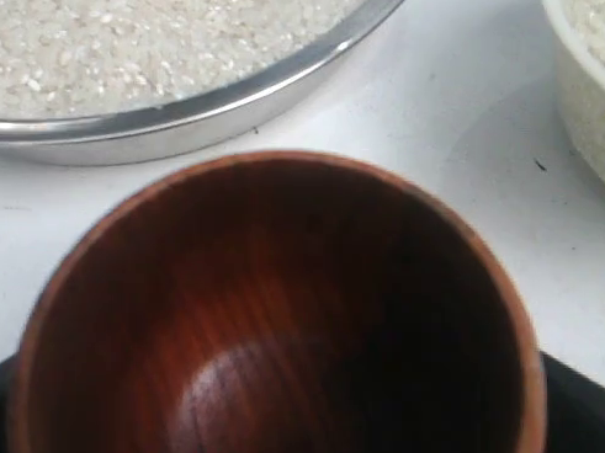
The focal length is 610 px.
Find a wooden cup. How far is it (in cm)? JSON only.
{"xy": [276, 372], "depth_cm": 12.7}
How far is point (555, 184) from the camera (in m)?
0.182
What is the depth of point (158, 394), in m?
0.116
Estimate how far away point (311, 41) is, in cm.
16.9
